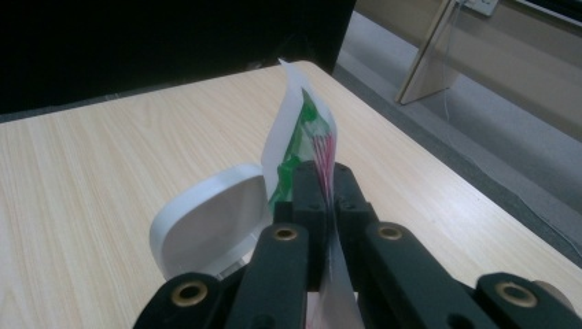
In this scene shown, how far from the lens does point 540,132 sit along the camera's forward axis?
1965 millimetres

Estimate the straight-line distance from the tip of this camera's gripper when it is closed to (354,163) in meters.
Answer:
0.339

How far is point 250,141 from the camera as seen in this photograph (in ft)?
1.417

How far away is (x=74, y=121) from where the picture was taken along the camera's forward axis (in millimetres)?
401

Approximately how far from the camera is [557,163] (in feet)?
5.732

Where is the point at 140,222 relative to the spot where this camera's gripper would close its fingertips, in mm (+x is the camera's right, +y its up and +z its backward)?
(-169, -56, -205)

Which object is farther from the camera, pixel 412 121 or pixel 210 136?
pixel 412 121

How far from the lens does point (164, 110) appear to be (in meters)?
0.446

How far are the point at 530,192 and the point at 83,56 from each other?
6.484 ft

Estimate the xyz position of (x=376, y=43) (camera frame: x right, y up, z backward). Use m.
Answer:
(0.719, 1.010, -2.474)

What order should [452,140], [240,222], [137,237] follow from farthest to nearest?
[452,140]
[137,237]
[240,222]

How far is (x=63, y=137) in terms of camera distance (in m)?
0.378

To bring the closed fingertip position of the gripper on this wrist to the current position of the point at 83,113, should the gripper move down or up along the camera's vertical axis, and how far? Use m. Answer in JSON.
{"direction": "up", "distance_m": 0.078}

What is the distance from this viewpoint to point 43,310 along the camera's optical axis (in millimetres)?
250

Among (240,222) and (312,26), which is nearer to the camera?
(240,222)

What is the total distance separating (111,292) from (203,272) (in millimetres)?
143

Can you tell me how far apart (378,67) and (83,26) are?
1903 millimetres

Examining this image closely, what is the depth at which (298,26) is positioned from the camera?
1170 millimetres

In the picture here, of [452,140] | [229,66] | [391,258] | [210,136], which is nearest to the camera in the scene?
[391,258]

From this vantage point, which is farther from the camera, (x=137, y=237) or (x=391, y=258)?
(x=137, y=237)

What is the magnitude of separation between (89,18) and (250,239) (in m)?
0.783

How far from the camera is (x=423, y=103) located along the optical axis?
1.951 metres

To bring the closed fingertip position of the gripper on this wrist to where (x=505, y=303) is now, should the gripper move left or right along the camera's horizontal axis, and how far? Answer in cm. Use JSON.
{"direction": "right", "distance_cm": 2.9}

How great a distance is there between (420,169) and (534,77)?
1.319 m

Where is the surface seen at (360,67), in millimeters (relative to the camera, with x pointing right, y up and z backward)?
(504, 697, -2147)

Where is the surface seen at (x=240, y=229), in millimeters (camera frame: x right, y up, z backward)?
(-32, -42, -192)

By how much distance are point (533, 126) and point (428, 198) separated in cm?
215.9
